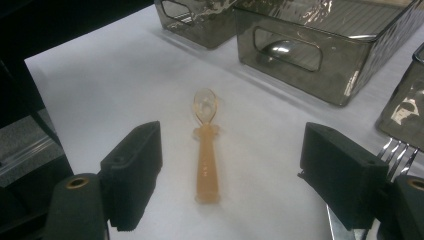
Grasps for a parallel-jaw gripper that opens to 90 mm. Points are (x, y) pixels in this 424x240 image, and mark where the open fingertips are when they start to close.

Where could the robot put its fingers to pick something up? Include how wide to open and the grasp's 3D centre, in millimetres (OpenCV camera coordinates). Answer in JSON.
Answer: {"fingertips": [[188, 156], [225, 149]], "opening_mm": 37, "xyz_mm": [-4, 32, 212]}

